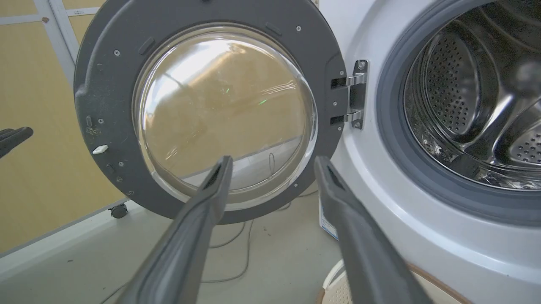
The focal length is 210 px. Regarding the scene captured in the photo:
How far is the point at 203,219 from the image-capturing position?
3.07 inches

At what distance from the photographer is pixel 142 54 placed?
29.4cm

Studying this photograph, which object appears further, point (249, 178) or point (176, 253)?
point (249, 178)

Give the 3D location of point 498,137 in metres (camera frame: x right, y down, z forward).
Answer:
(0.627, -0.038, 0.535)

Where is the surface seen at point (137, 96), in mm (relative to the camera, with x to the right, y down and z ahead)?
(-203, -85, 313)

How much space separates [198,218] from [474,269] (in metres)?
0.489

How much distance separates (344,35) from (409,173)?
0.981 feet

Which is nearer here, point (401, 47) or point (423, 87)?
point (401, 47)

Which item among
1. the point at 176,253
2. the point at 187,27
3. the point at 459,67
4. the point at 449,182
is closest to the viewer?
the point at 176,253

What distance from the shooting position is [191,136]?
0.329 meters

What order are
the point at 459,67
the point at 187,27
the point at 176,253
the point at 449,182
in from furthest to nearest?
the point at 459,67
the point at 449,182
the point at 187,27
the point at 176,253

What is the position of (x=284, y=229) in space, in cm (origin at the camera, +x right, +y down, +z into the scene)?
(5.4, 28.8, 75.8)

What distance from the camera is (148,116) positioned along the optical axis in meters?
0.318

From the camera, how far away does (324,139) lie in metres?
0.432

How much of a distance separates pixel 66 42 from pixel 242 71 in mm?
712

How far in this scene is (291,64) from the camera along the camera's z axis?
31.9 centimetres

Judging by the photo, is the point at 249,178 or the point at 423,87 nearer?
the point at 249,178

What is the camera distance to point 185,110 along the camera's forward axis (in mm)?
318

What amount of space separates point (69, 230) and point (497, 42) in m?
1.597

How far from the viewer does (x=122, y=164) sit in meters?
0.349

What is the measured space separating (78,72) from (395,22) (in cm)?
50.1

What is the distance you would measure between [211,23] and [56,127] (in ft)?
2.498

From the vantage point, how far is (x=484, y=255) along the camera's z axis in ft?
1.064
